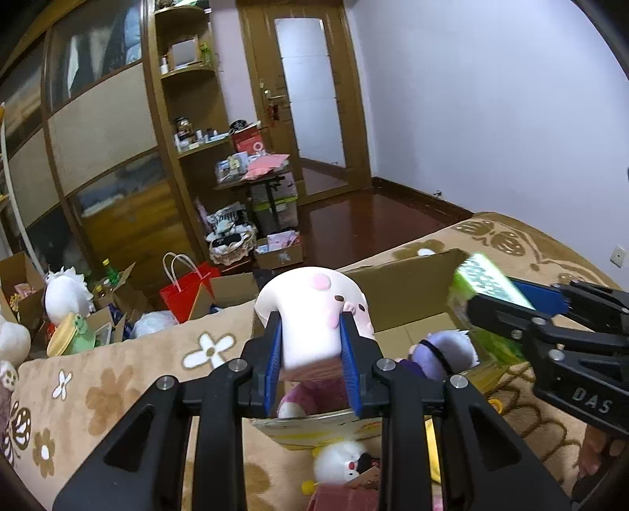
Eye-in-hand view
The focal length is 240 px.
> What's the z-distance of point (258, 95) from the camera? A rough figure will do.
Around 1.44 m
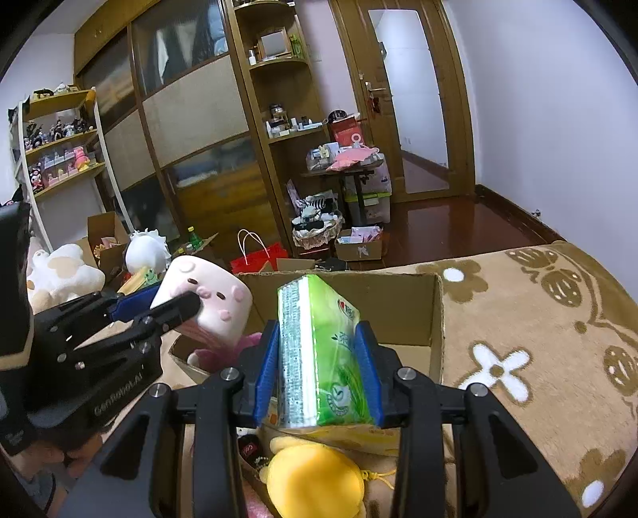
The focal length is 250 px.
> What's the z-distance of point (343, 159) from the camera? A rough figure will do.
Around 1.05 m
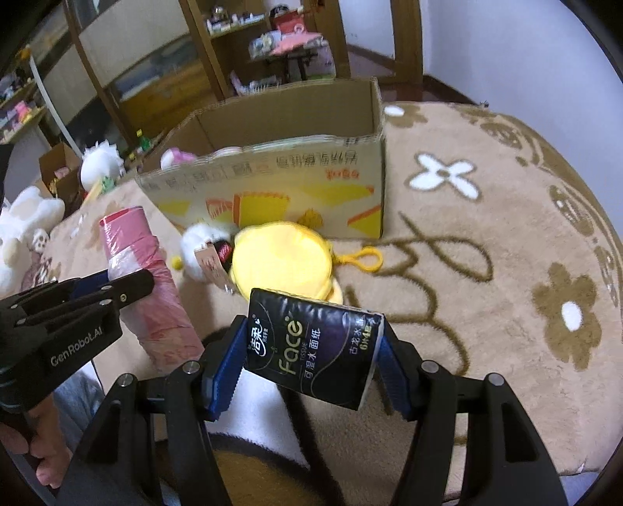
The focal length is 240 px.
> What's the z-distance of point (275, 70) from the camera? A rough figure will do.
Around 1.13 m
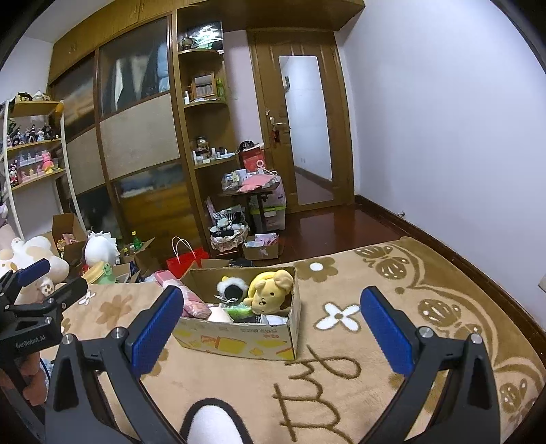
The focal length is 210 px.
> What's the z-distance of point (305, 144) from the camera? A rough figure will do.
Around 1.98 m
